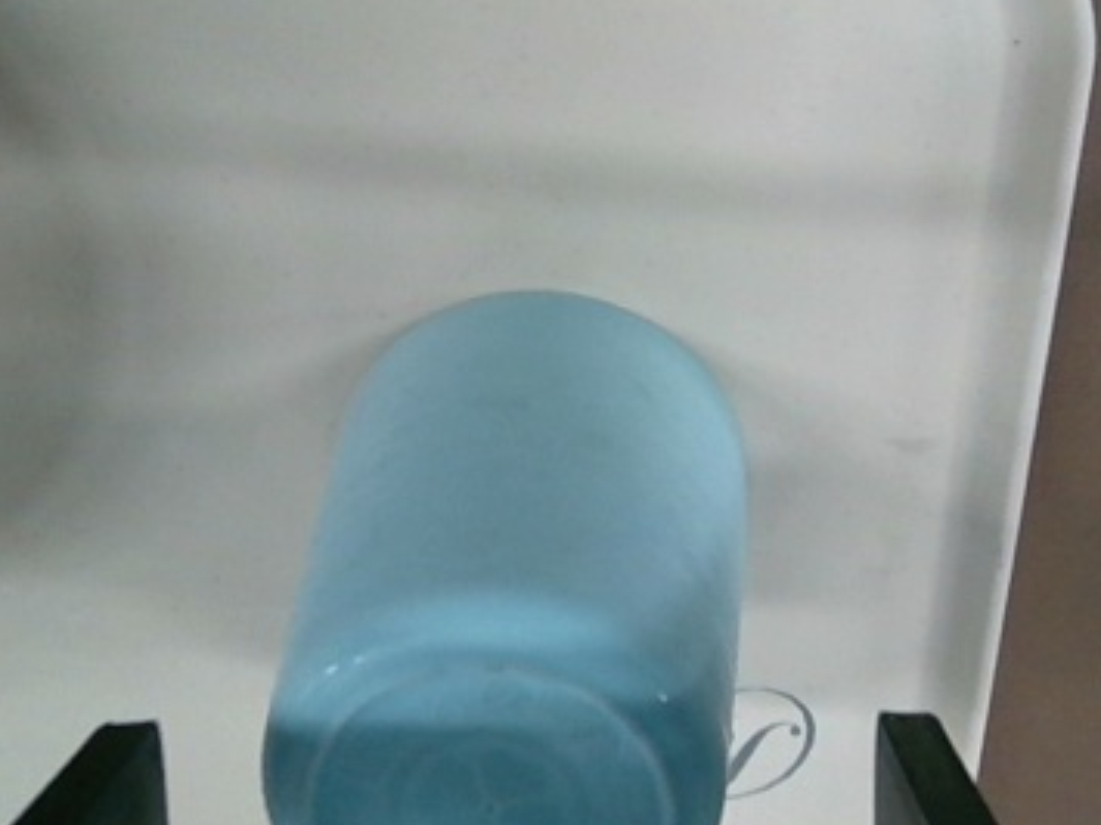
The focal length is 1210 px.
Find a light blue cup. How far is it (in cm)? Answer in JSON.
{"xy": [500, 714], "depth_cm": 13.1}
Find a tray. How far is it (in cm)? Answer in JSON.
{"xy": [196, 94], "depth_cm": 19.9}
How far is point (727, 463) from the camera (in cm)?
20.2
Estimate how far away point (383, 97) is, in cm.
19.9
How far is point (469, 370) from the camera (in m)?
0.189
